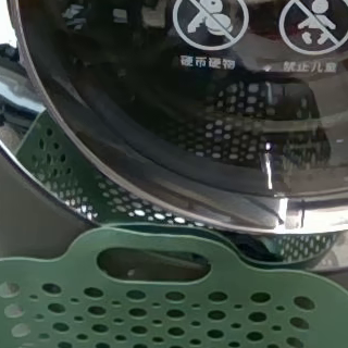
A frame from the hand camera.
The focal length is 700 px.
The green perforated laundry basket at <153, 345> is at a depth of 72.2 cm.
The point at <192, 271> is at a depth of 64.0 cm.
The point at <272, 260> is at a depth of 63.6 cm.
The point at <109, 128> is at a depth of 54.5 cm.
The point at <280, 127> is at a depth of 54.9 cm.
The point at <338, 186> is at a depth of 58.3 cm.
